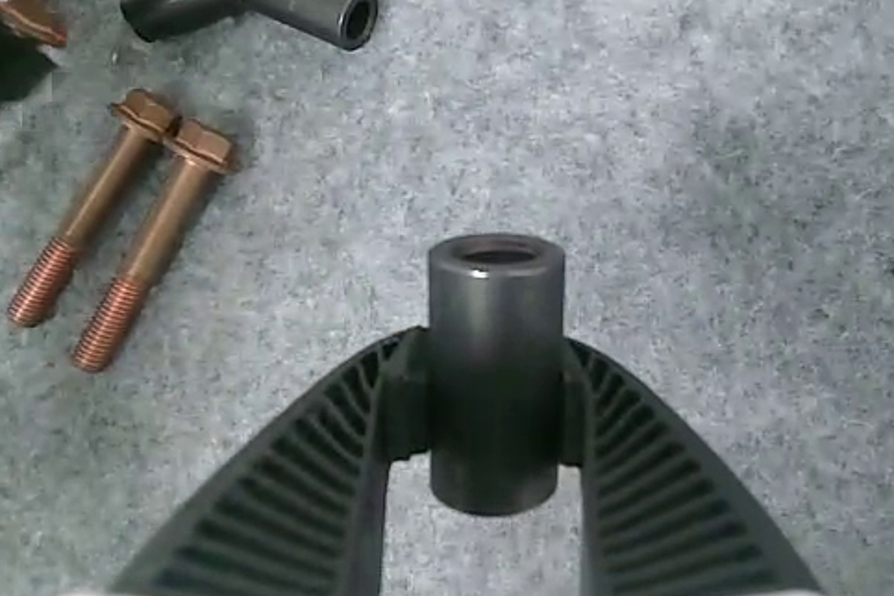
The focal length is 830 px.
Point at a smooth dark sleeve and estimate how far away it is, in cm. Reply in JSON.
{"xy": [493, 322], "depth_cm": 11.3}
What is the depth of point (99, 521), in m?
0.23
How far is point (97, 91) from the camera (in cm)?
25.2
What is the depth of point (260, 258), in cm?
23.2
